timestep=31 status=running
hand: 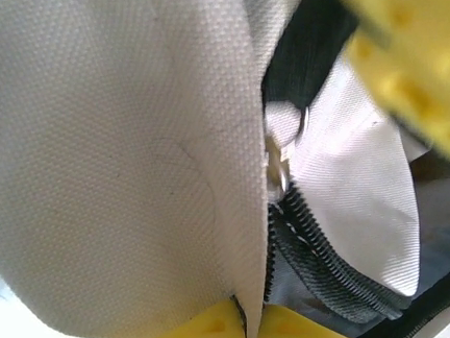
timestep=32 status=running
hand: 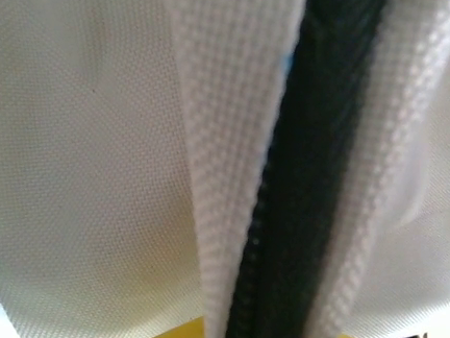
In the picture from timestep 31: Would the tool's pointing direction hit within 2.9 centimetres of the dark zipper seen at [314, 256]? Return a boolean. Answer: true
